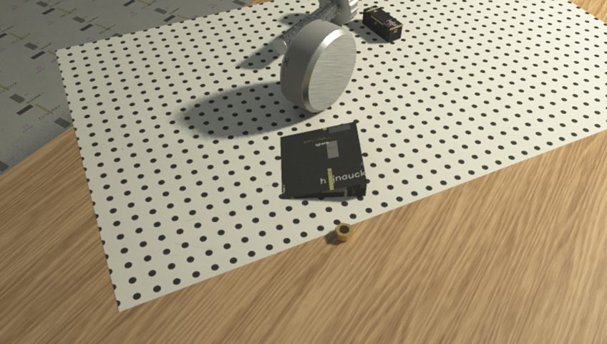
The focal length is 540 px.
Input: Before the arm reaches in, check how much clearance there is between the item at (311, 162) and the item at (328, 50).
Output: 0.021 meters
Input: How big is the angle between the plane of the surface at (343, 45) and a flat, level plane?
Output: 90 degrees
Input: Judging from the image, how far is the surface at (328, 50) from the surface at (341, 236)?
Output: 0.174 meters
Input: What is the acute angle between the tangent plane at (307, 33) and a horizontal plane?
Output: 16 degrees
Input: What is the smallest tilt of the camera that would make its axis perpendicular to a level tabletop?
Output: 44 degrees
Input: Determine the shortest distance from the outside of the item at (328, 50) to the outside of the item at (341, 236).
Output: 0.130 meters
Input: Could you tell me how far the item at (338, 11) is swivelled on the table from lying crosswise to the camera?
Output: 54 degrees
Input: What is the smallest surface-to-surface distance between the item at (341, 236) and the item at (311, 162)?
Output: 0.033 meters
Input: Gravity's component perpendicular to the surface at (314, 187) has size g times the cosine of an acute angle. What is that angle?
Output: 13 degrees
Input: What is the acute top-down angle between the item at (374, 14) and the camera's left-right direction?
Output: 58 degrees
